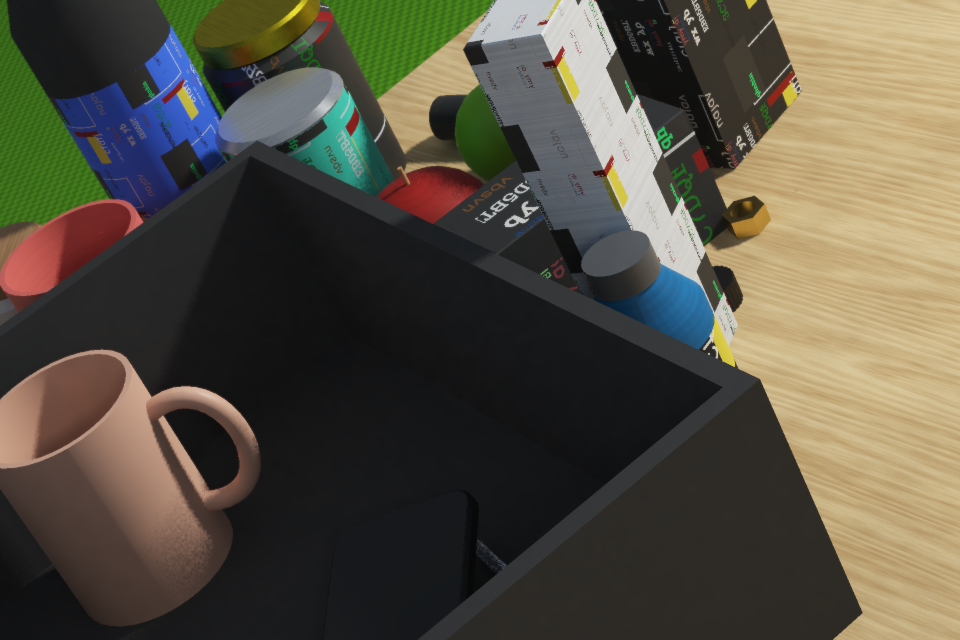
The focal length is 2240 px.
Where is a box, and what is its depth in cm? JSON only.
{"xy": [584, 137], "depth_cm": 92.9}
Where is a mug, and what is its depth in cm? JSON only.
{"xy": [118, 484], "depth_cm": 100.1}
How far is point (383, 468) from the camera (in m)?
1.057
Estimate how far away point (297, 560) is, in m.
1.027
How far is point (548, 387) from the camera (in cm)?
95.7
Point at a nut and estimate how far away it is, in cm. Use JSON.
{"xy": [746, 217], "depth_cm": 108.6}
